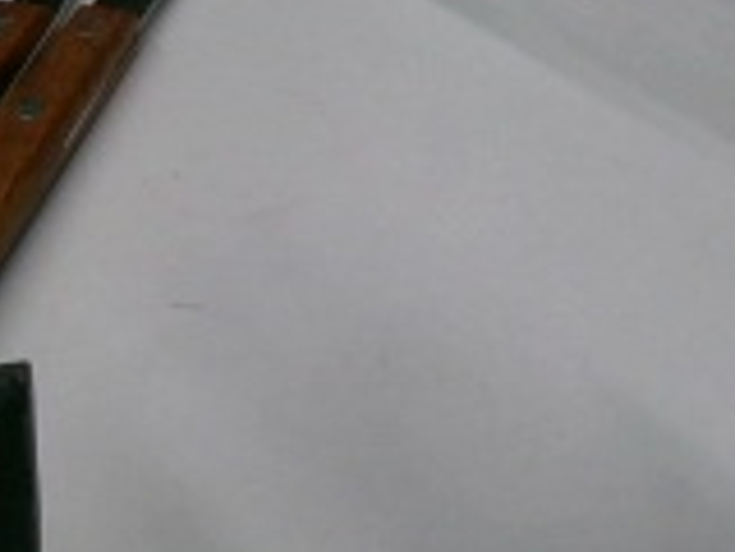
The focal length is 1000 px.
(1) Range to the point at x=52, y=476?
1. 0.26 m
2. 0.14 m
3. 0.07 m
Solution: 2
(2) Find the real distance, not the image one, between the point at x=135, y=531 and the point at x=126, y=292.
1. 0.04 m
2. 0.07 m
Solution: 1
(3) Calculate the distance from the point at x=277, y=301 to the point at x=461, y=499.
1. 0.03 m
2. 0.05 m
Solution: 2
(4) How far is the point at x=475, y=149 located from the point at x=57, y=342?
1. 0.60 m
2. 0.16 m
3. 0.31 m
4. 0.08 m
Solution: 4
(5) Which has the larger distance to the camera, the point at x=126, y=292 or the point at x=135, y=531?
1. the point at x=135, y=531
2. the point at x=126, y=292
Solution: 2
(6) depth from camera for the point at x=475, y=149
1. 0.05 m
2. 0.38 m
3. 0.19 m
4. 0.10 m
Solution: 3
